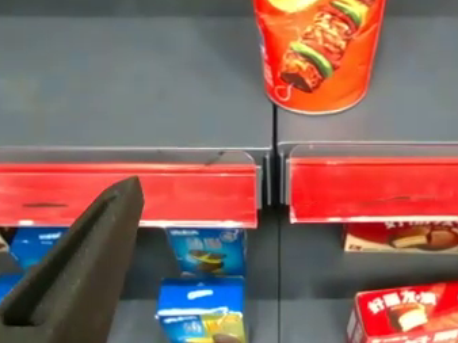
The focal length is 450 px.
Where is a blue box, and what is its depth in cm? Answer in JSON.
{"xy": [199, 307], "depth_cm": 47.4}
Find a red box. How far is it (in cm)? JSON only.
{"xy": [416, 323], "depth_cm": 48.9}
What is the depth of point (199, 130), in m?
0.28
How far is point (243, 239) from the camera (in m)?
0.55
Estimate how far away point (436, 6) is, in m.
0.35
